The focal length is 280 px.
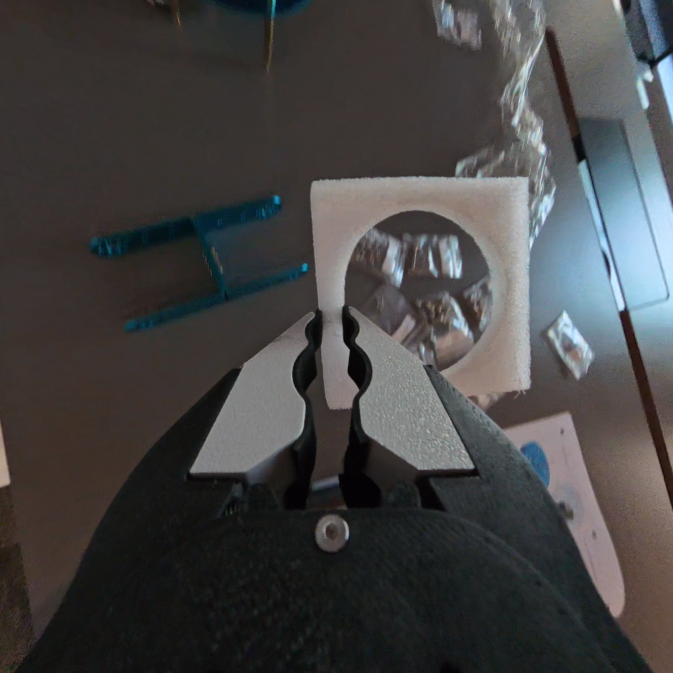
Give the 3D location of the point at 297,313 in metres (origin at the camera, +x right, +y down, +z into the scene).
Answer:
(-0.032, -0.019, 0.228)

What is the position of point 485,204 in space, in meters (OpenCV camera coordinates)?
(0.082, -0.072, 0.154)

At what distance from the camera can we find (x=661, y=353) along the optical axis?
36.5cm

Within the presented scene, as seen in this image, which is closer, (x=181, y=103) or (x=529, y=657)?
(x=529, y=657)

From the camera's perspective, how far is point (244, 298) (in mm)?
216

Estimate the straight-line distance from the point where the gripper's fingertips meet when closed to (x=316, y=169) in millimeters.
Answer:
161

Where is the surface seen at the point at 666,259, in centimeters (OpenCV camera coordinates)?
(45.7, -10.6, 39.1)

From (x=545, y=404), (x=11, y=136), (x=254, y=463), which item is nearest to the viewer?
(x=254, y=463)

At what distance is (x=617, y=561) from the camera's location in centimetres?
27.8

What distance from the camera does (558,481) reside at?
0.933 ft

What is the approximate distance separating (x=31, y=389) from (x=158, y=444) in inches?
6.86

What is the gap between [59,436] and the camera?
0.568 ft

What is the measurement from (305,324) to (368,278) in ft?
0.476

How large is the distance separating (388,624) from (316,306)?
205mm

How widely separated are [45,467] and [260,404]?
0.186m

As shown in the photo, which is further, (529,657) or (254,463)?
(254,463)

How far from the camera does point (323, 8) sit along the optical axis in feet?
0.861

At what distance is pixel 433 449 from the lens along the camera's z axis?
0.069m

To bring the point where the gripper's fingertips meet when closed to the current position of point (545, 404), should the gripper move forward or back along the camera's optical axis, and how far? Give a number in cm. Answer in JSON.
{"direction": "forward", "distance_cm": 14.2}

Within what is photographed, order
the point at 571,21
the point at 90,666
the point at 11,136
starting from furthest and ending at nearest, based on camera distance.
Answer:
the point at 571,21, the point at 11,136, the point at 90,666

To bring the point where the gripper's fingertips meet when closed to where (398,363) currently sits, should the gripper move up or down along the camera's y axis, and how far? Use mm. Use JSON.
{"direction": "down", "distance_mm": 23}

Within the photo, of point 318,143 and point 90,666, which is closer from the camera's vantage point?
point 90,666

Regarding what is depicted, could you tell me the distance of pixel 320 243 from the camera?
14.8cm

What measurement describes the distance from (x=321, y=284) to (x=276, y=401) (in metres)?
0.084

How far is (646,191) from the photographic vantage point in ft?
1.295

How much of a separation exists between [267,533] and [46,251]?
0.772 ft

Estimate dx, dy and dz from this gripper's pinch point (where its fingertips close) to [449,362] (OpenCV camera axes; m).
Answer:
(0.108, 0.037, 0.112)
